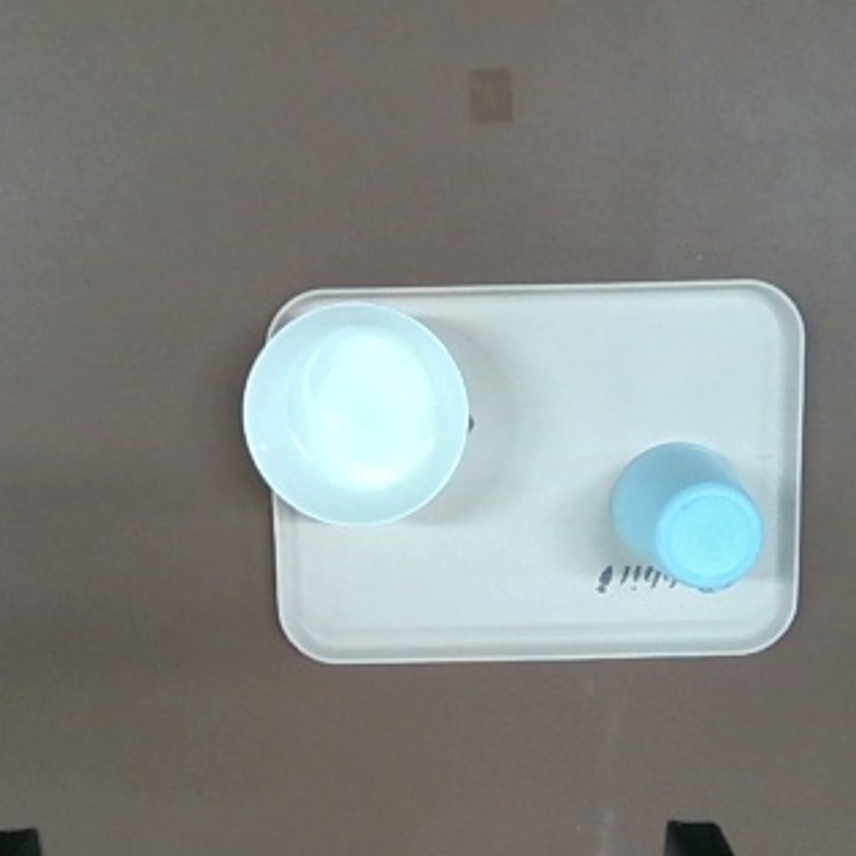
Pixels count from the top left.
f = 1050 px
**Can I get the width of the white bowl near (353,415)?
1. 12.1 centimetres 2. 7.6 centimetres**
1. 12.1 centimetres

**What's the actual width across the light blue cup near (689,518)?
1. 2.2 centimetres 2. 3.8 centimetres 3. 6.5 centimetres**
3. 6.5 centimetres

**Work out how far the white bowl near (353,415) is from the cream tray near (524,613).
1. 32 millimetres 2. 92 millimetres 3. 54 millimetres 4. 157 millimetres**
4. 157 millimetres

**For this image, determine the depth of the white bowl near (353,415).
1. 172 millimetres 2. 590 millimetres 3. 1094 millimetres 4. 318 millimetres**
2. 590 millimetres

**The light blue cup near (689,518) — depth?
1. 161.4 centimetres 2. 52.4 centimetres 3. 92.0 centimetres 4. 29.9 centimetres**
2. 52.4 centimetres

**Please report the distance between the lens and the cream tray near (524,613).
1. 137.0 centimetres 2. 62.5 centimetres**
2. 62.5 centimetres

